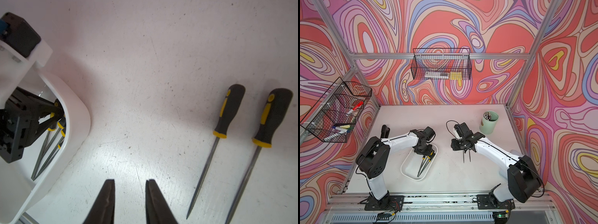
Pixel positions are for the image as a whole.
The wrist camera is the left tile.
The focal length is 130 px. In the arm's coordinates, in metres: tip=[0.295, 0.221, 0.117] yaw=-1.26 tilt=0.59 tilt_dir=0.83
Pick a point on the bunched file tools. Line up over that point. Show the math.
Bunched file tools: pixel (38, 159)
Going straight down, the gripper lands at: (156, 151)
Error right in the picture: about -0.248 m
Error up in the picture: about -0.037 m
Picture right, in the arm's axes = (cos(yaw), sin(yaw)) = (cos(-1.26), sin(-1.26)) = (0.306, -0.952)
Picture up, in the arm's axes = (-sin(yaw), cos(yaw)) = (0.952, 0.306)
Move = error right * picture right + error up * picture up = -0.248 * (0.306, -0.952) + (-0.037) * (0.952, 0.306) = (-0.111, 0.225) m
Target = tip + move = (0.295, 0.221) + (-0.111, 0.225) = (0.184, 0.446) m
Distance to move = sqrt((-0.111)^2 + 0.225^2) = 0.251 m
Lined up to begin with (within 0.02 m)? 0.251 >= 0.02, so no
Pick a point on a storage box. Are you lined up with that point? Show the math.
Storage box: pixel (81, 109)
Going straight down, the gripper lands at: (156, 151)
Error right in the picture: about -0.113 m
Error up in the picture: about 0.059 m
Picture right, in the arm's axes = (cos(yaw), sin(yaw)) = (cos(-1.26), sin(-1.26)) = (0.306, -0.952)
Picture up, in the arm's axes = (-sin(yaw), cos(yaw)) = (0.952, 0.306)
Move = error right * picture right + error up * picture up = -0.113 * (0.306, -0.952) + 0.059 * (0.952, 0.306) = (0.022, 0.126) m
Target = tip + move = (0.295, 0.221) + (0.022, 0.126) = (0.317, 0.347) m
Distance to move = sqrt(0.022^2 + 0.126^2) = 0.128 m
Lined up (within 0.02 m)? 0.128 >= 0.02, so no
